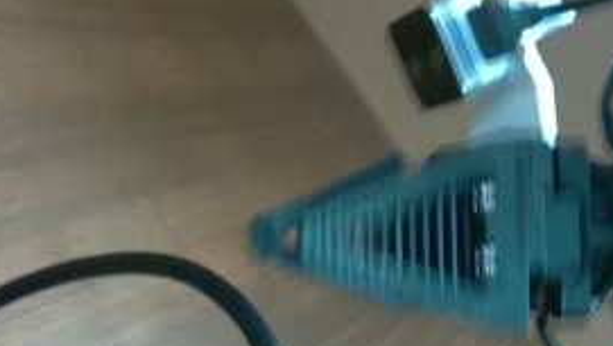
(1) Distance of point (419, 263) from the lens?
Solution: The z-distance from the camera to point (419, 263) is 9.5 inches.
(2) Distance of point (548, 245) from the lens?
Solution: The z-distance from the camera to point (548, 245) is 9.6 inches.
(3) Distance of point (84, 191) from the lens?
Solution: The z-distance from the camera to point (84, 191) is 21.4 inches.
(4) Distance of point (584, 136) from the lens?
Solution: The z-distance from the camera to point (584, 136) is 33.9 inches.
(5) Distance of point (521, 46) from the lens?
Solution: The z-distance from the camera to point (521, 46) is 11.2 inches.
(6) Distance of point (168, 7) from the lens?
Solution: The z-distance from the camera to point (168, 7) is 30.4 inches.
